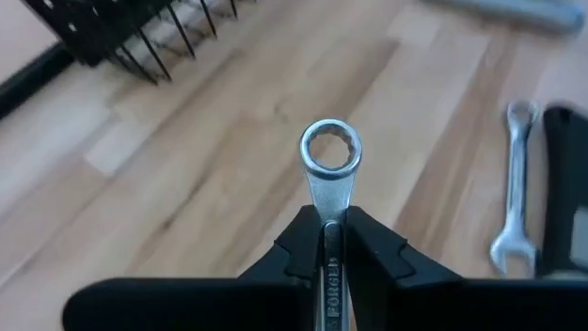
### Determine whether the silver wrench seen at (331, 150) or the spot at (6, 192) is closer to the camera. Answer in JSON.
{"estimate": "silver wrench seen at (331, 150)"}

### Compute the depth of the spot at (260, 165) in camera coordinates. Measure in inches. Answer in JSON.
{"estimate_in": 9.2}

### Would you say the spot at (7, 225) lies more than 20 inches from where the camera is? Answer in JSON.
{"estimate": false}

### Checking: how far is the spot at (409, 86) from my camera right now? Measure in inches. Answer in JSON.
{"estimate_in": 9.7}

